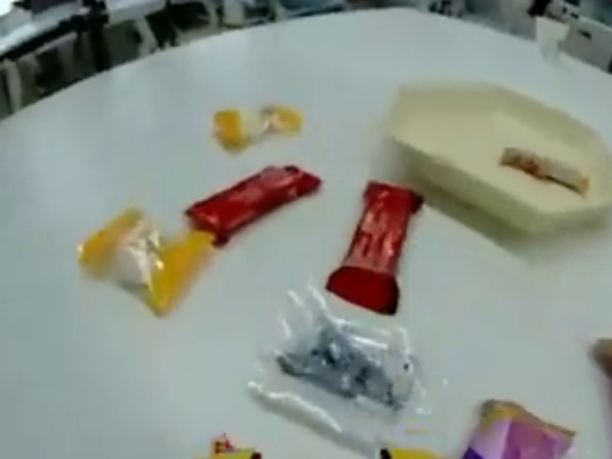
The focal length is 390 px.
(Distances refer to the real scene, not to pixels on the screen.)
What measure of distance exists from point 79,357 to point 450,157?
0.284m

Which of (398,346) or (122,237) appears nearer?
(398,346)

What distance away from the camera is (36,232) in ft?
0.798

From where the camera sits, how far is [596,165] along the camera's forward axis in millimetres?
277

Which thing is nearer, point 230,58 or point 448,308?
point 448,308

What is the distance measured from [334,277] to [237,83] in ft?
1.082

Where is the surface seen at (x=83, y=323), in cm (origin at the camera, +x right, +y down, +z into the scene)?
(-11.9, 4.7, 18.1)

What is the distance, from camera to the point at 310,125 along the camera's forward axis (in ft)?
1.117

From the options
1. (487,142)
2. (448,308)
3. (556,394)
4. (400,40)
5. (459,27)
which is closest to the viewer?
(556,394)

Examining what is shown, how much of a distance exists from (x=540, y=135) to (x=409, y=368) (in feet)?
0.968

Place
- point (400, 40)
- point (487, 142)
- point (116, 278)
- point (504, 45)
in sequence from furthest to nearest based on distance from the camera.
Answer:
point (504, 45) > point (400, 40) > point (487, 142) > point (116, 278)

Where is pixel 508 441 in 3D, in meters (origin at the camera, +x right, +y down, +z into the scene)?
(0.075, 0.077, 0.117)

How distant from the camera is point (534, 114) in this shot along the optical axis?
1.083 feet

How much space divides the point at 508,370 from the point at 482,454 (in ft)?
0.173

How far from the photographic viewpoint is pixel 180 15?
2.064 metres

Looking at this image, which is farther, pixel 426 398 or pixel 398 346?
pixel 398 346

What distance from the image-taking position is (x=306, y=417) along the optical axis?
142 mm

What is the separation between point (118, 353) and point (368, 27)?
0.746m

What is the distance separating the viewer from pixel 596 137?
0.944ft

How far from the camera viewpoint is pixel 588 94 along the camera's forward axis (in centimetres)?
48.9

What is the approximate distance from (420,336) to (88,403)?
0.158m

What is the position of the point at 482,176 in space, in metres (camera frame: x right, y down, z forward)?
(0.130, -0.042, 0.272)

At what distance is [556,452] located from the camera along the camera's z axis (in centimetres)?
10.9
